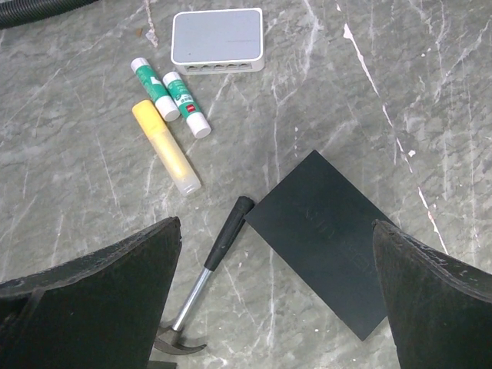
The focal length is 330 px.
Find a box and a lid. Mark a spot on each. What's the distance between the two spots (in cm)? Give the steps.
Box: at (218, 45), depth ≈ 37.1 cm
Lid: at (195, 119), depth ≈ 35.6 cm
Offset in the image plane ≈ 8.9 cm
Depth offset = 37.1 − 35.6 = 1.5 cm
Total distance = √(offset in the image plane² + depth offset²) = √(8.9² + 1.5²) = 9.0 cm
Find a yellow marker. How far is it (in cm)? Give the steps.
Position in the image: (150, 121)
Edge pixels: (139, 103), (193, 192)
Size in the image = √((193 − 139)² + (192 − 103)²) = 104 px
Physical size ≈ 11.7 cm
Distance = focal length × physical size / size in the image = 330 × 11.7 / 104 = 37.1 cm
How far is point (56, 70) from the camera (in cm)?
39.7
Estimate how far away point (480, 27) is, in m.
0.390
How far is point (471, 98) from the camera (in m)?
0.371
